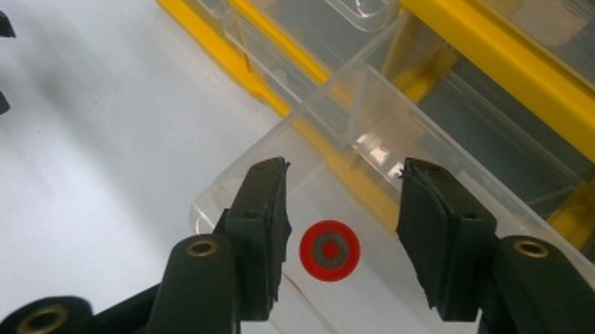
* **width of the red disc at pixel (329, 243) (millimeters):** 28
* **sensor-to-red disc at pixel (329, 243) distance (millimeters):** 178
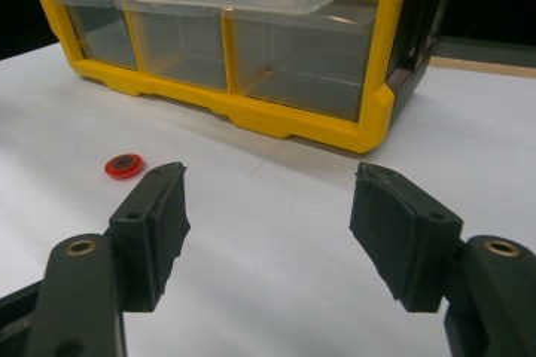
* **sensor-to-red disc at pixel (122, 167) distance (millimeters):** 251
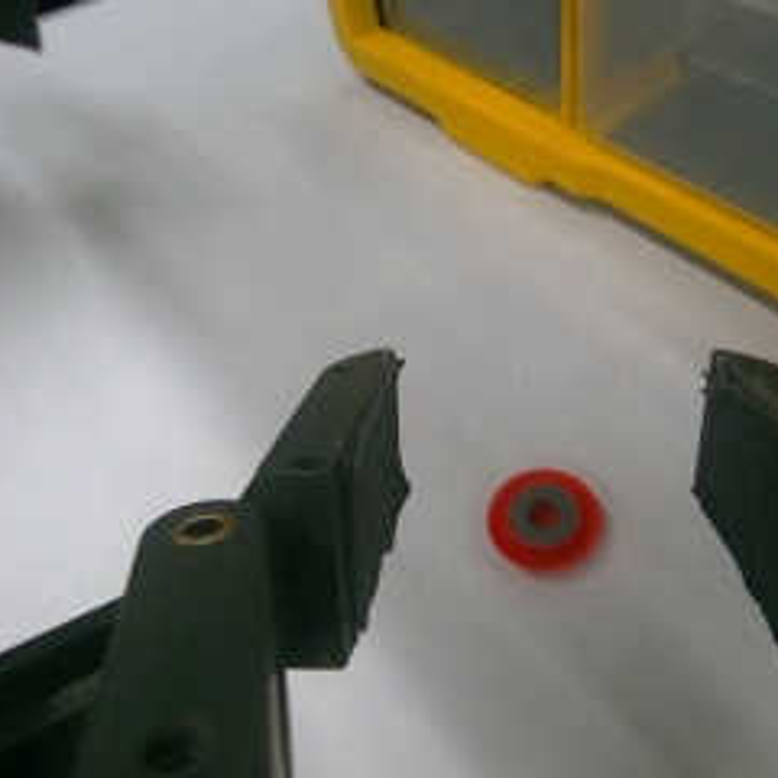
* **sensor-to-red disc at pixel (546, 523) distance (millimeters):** 182
